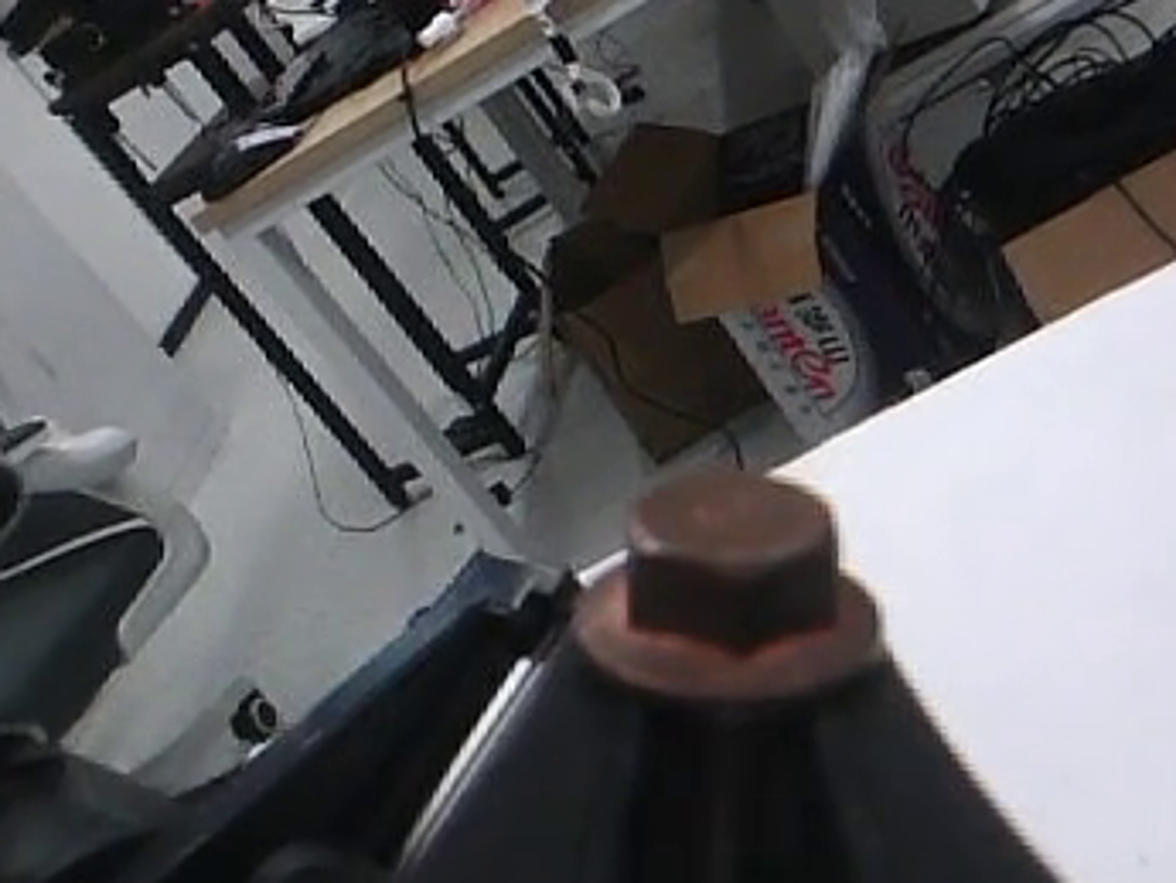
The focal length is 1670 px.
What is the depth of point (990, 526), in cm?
60.7
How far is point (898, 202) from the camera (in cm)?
211.0
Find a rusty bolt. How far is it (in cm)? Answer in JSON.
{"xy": [707, 611], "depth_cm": 10.5}
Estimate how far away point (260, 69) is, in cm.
259.9
